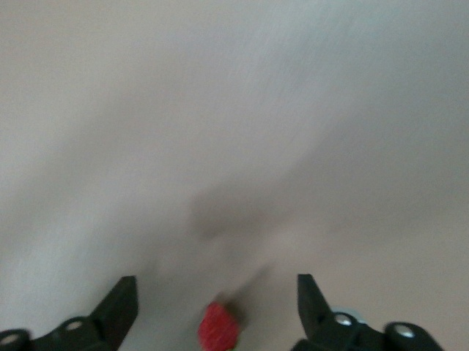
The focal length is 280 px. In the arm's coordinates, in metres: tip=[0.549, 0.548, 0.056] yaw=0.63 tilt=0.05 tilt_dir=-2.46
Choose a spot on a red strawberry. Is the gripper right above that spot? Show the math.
Red strawberry: at (218, 329)
Where the gripper would land: (224, 247)
Gap right in the image: about -0.004 m
Gap up in the image: about -0.059 m
Image right, in the arm's axes = (cos(yaw), sin(yaw)) = (cos(0.63), sin(0.63)) = (0.808, 0.589)
Image up, in the arm's axes = (-sin(yaw), cos(yaw)) = (-0.589, 0.808)
Move = gap right * image right + gap up * image up = -0.004 * (0.808, 0.589) + (-0.059) * (-0.589, 0.808) = (0.032, -0.050) m
New position = tip + move = (0.549, 0.548) + (0.032, -0.050) = (0.581, 0.498) m
Length of the move = sqrt(0.032^2 + (-0.050)^2) = 0.059 m
Lined up (within 0.02 m)? 0.059 >= 0.02, so no
